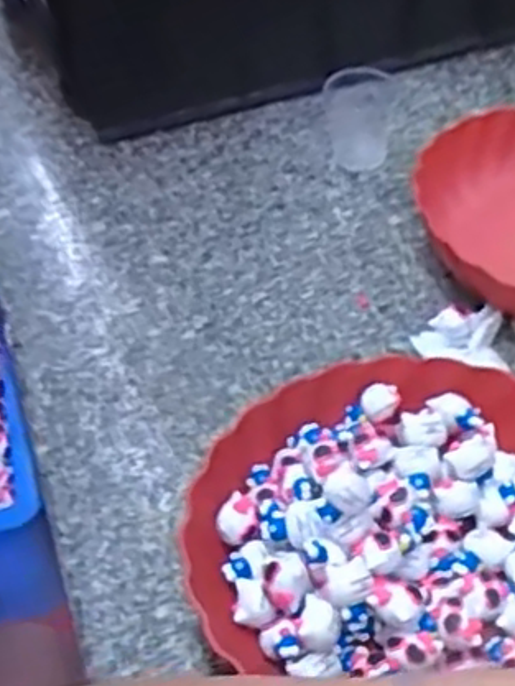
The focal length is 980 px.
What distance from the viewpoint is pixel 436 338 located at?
2.197 feet

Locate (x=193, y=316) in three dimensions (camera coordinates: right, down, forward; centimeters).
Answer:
(-4.5, -1.7, 71.1)

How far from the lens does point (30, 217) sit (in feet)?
2.63

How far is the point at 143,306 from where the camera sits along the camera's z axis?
71.7 centimetres

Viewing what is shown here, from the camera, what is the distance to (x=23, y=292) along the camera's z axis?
0.74 meters

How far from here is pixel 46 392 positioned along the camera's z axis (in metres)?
0.66

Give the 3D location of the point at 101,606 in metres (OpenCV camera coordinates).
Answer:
(-0.087, 0.147, 0.542)

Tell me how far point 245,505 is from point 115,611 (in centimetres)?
9.3

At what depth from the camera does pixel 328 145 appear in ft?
2.80

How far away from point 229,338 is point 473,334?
17.0cm

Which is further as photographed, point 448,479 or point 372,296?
point 372,296

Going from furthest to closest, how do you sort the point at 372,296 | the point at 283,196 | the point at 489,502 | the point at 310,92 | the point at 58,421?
the point at 310,92, the point at 283,196, the point at 372,296, the point at 58,421, the point at 489,502

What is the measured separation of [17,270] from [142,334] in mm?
125

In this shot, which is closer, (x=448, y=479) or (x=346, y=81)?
(x=448, y=479)

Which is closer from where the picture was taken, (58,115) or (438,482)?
(438,482)

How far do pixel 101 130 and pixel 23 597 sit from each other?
15.72 inches

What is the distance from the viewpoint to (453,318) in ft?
2.19

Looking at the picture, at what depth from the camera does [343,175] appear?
0.82 m

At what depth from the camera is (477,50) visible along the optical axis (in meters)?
0.96

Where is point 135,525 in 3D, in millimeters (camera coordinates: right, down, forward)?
(-72, 109, 580)

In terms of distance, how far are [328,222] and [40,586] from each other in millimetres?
370

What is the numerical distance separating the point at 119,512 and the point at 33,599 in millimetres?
257

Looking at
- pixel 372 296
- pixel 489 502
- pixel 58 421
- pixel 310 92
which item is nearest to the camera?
pixel 489 502
